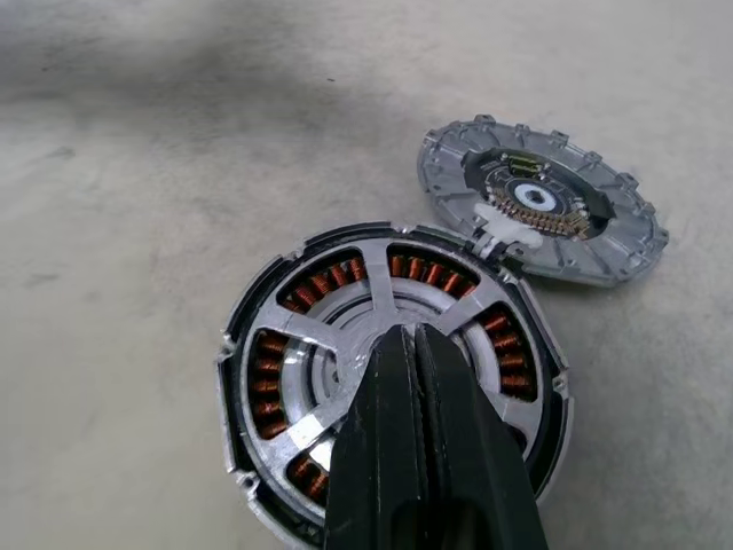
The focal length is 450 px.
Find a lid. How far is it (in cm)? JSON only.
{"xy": [489, 174], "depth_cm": 15.9}
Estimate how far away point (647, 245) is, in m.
0.140
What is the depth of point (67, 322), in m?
0.132
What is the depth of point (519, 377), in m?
0.108
